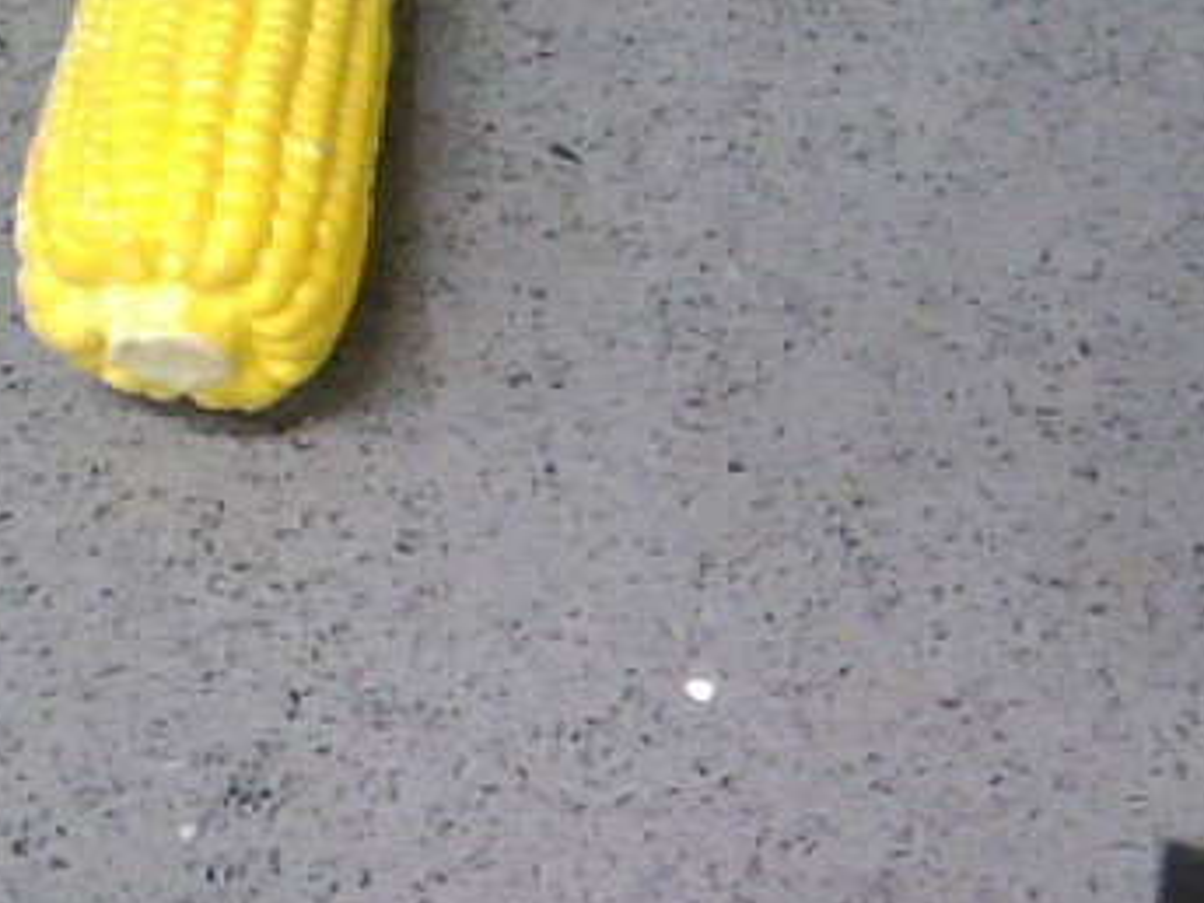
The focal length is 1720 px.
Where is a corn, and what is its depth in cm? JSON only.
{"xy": [201, 166], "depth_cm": 24.9}
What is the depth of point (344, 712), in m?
0.254
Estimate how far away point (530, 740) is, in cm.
25.3
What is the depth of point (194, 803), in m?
0.245
